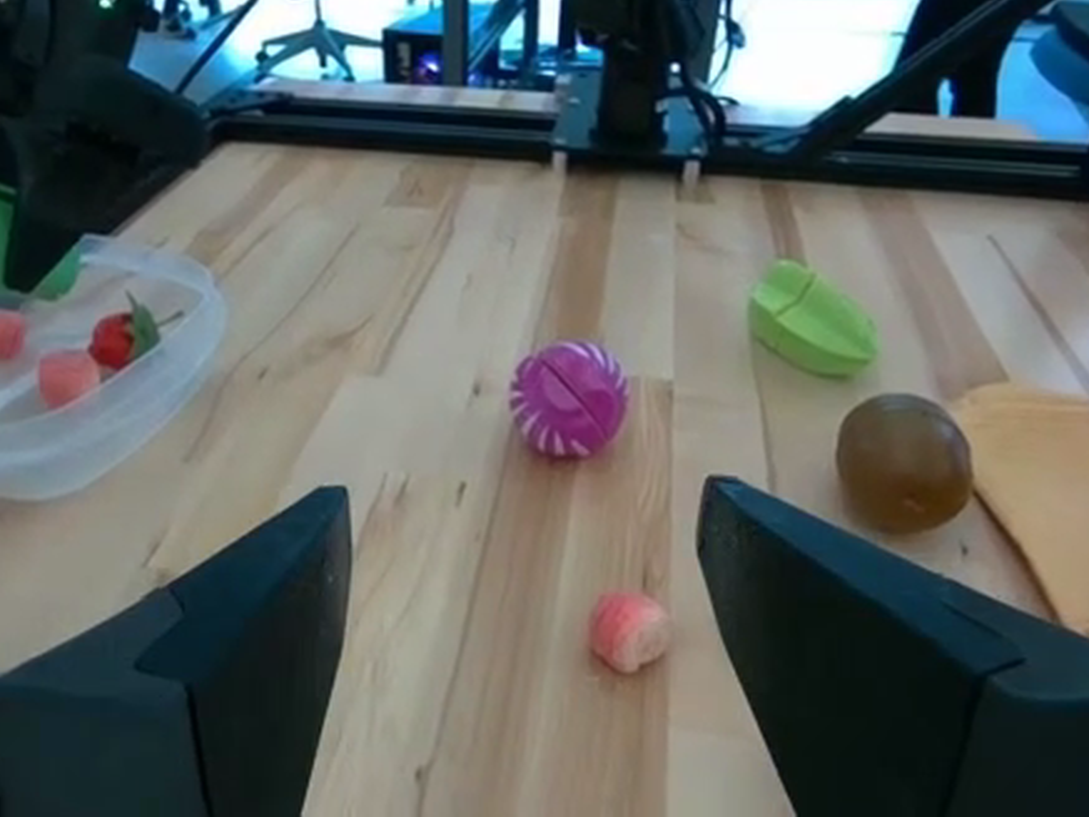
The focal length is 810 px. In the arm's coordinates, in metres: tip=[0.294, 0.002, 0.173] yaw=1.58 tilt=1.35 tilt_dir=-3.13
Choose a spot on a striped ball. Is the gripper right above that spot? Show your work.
Striped ball: pixel (569, 384)
Going straight down, the gripper lands: below the image
Error right in the image ≈ 0.047 m
Error up in the image ≈ 0.226 m
Image right, in the arm's axes = (cos(yaw), sin(yaw)) = (cos(1.58), sin(1.58)) = (-0.009, 1.000)
Image up, in the arm's axes = (-sin(yaw), cos(yaw)) = (-1.000, -0.009)
Move = error right × image right + error up × image up = 0.047 × (-0.009, 1.000) + 0.226 × (-1.000, -0.009) = (-0.226, 0.045) m
Target = tip + move = (0.294, 0.002) + (-0.226, 0.045) = (0.068, 0.047) m
Length of the move = √((-0.226)² + 0.045²) = 0.230 m
Lined up (within 0.02 m)? 0.230 ≥ 0.02, so no
